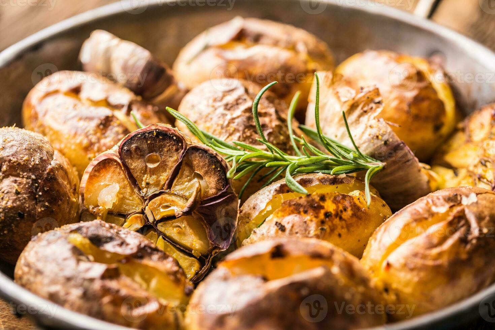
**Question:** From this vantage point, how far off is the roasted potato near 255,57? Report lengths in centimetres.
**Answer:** Somewhere near 27.4 centimetres.

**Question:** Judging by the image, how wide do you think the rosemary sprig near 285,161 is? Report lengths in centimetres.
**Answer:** Looks like 3.6 centimetres.

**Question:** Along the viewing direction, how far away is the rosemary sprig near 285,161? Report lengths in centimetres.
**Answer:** 21.8 centimetres.

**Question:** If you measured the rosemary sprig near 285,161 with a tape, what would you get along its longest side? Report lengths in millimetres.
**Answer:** It comes to about 71 millimetres.

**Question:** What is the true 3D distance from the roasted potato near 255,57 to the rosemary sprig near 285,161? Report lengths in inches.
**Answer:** They're about 2.8 inches apart.

